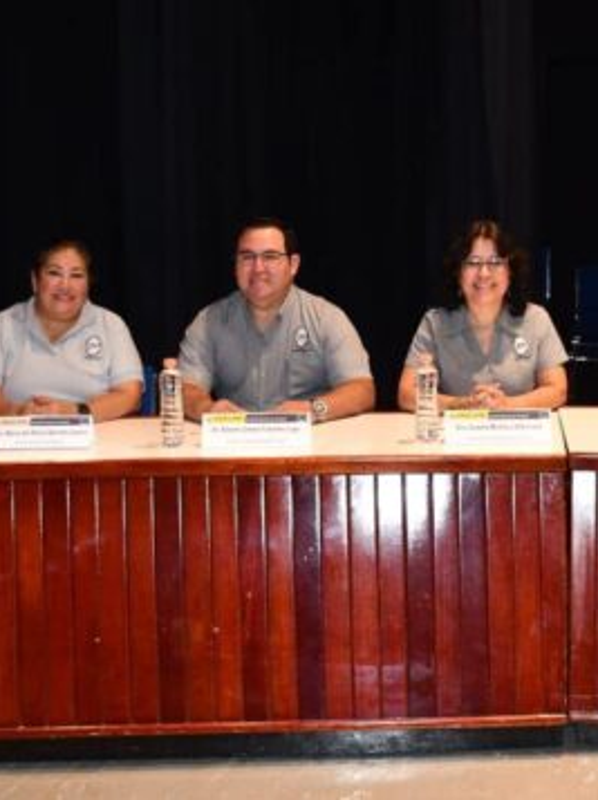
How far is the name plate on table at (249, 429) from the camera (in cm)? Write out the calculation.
Opposite edges: (200, 431), (313, 431)
Actual size ~ 21.9 cm
Size in the image = 313 - 200 = 113 px
Focal length ~ 1320 px
Depth = focal length * actual size / size in the image = 1320 * 21.9 / 113 = 255.8 cm
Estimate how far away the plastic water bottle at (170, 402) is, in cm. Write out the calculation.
Opposite edges: (167, 358), (174, 447)
Actual size ~ 18.0 cm
Size in the image = sqrt((174 - 167)**2 + (447 - 358)**2) = 89 px
Depth = focal length * actual size / size in the image = 1320 * 18.0 / 89 = 267.0 cm
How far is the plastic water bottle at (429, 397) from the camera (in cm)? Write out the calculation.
Opposite edges: (427, 352), (428, 443)
Actual size ~ 18.5 cm
Size in the image = sqrt((428 - 427)**2 + (443 - 352)**2) = 91 px
Depth = focal length * actual size / size in the image = 1320 * 18.5 / 91 = 268.4 cm
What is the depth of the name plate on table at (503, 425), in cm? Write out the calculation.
Opposite edges: (441, 427), (552, 427)
Actual size ~ 22.1 cm
Size in the image = 552 - 441 = 111 px
Depth = focal length * actual size / size in the image = 1320 * 22.1 / 111 = 262.8 cm
